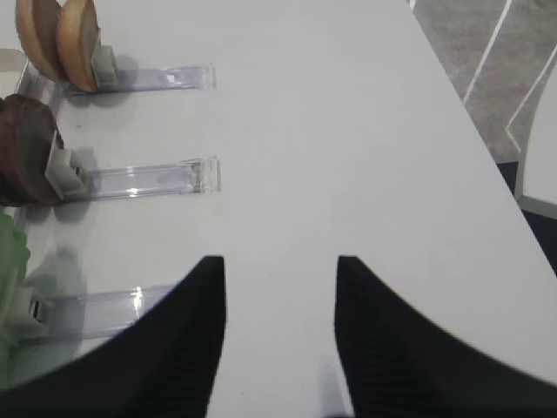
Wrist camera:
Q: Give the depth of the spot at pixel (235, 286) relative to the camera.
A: about 34.0 centimeters
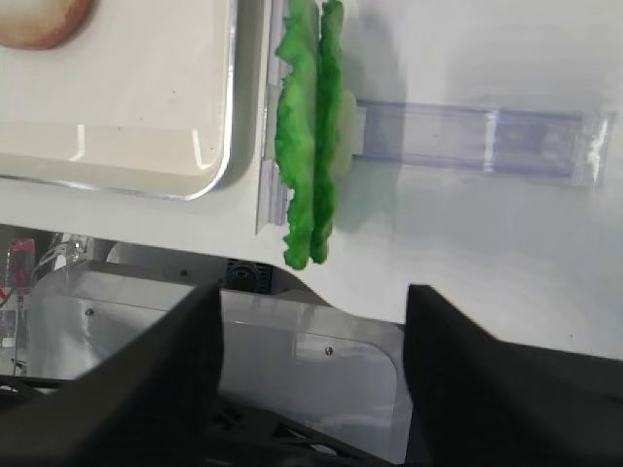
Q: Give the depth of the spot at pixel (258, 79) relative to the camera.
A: about 27.7 centimeters
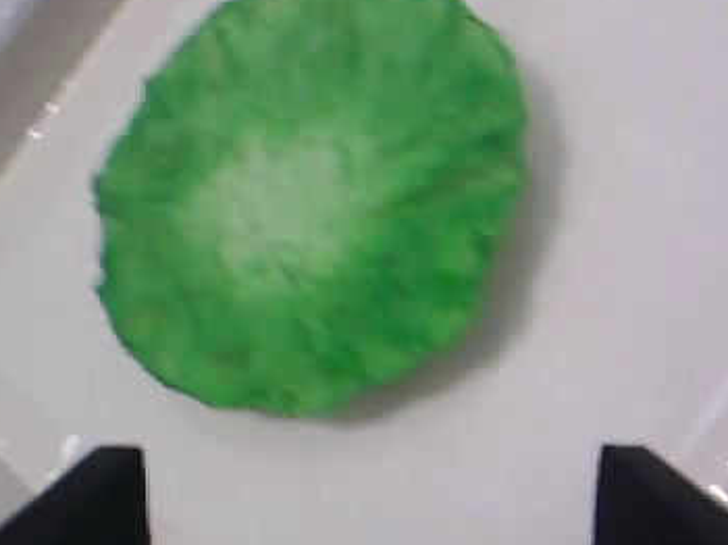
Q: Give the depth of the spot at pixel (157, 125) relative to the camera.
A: about 28.1 centimeters
